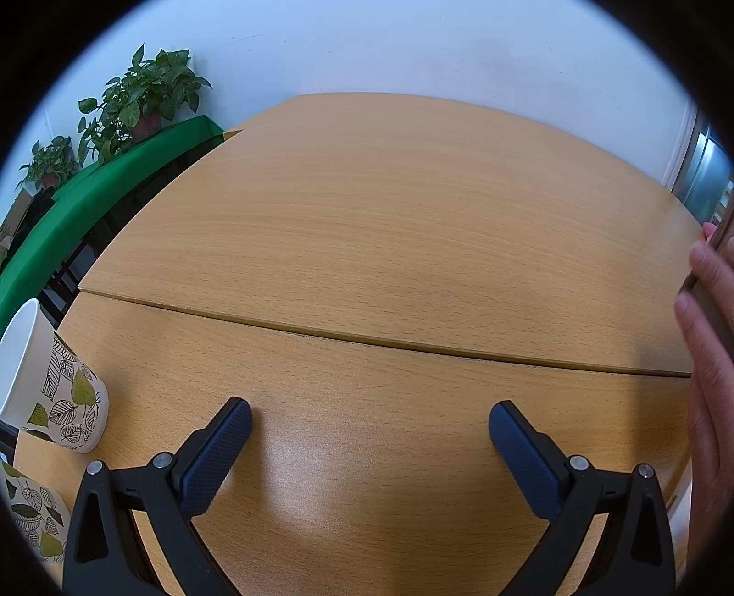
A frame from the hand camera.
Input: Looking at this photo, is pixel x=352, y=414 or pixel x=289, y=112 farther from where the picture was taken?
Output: Pixel x=289, y=112
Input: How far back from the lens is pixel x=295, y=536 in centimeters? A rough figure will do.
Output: 8 cm
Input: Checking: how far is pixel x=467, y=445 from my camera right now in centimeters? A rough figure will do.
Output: 10 cm
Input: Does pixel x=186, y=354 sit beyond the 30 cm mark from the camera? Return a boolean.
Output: False
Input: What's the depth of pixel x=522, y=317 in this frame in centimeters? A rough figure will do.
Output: 14 cm
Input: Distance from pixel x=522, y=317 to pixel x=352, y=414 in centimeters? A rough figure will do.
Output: 10 cm
